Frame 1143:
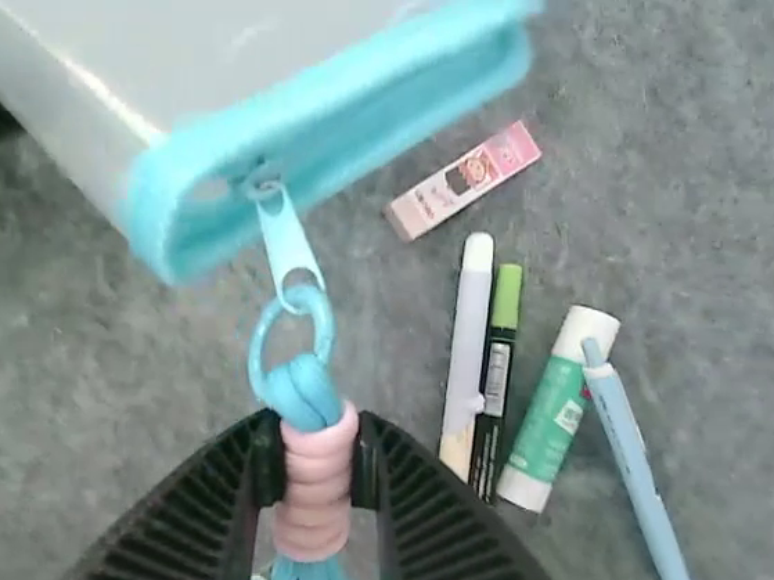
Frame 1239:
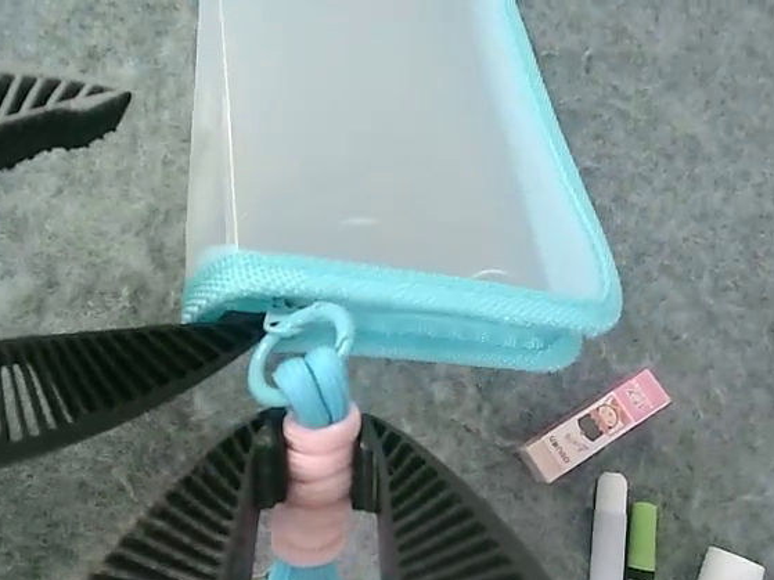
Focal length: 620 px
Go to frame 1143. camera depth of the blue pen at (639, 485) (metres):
0.25
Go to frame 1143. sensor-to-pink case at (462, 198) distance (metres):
0.23
